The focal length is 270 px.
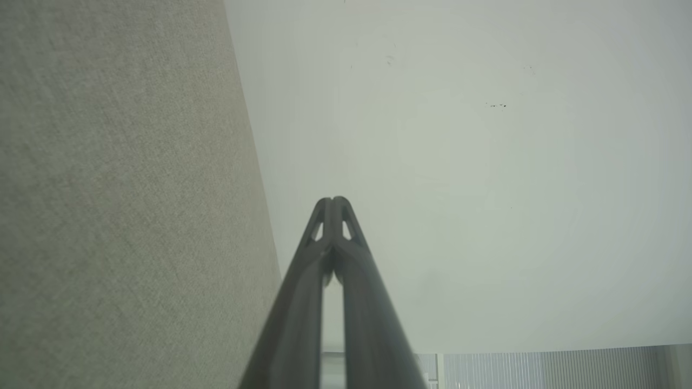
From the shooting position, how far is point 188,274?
0.744ft

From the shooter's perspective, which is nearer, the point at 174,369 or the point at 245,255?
the point at 174,369

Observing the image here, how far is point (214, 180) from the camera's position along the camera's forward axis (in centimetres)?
26.9

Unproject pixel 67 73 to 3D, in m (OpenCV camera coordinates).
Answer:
(-0.141, -0.057, 0.127)

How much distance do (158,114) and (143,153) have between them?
0.032 meters

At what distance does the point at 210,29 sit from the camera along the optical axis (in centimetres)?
26.4

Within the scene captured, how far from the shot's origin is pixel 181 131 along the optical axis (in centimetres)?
21.7

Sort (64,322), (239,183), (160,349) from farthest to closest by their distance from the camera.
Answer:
(239,183)
(160,349)
(64,322)

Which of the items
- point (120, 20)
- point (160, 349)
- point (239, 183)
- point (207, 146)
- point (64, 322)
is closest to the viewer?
point (64, 322)

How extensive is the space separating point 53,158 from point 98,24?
8.1cm

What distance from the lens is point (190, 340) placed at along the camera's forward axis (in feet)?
0.748

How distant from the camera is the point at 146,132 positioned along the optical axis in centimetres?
18.0

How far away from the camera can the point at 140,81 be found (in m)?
0.175

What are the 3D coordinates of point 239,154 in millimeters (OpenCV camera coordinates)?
(-131, -39, 330)

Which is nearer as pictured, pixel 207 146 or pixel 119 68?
pixel 119 68

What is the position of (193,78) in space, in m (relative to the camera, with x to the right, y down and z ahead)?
(-0.135, -0.096, 0.233)

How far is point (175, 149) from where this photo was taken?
210mm

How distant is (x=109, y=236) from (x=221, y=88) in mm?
192

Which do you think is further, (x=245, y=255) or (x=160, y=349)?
(x=245, y=255)

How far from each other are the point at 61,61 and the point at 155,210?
104 millimetres

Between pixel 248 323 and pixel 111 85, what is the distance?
1.036ft

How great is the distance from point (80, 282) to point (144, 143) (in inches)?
3.64

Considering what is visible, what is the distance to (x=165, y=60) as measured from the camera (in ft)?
0.650
